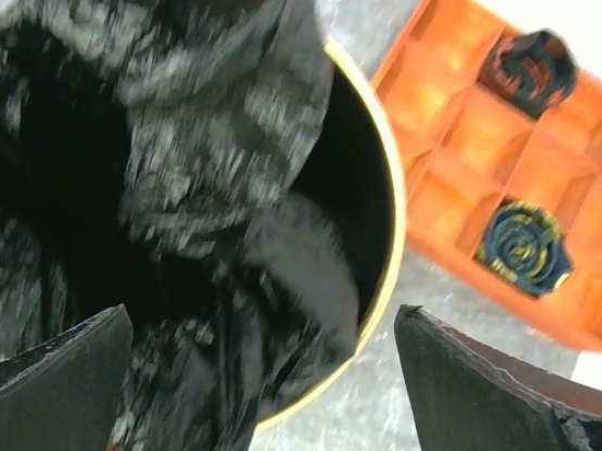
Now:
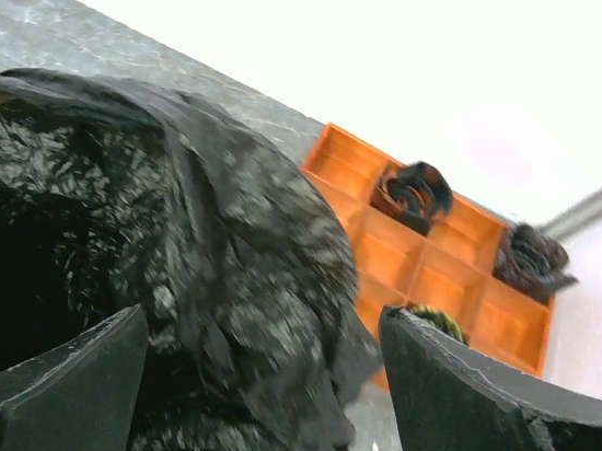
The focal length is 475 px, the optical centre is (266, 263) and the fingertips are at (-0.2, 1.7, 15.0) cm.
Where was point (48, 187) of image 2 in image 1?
[125, 62]
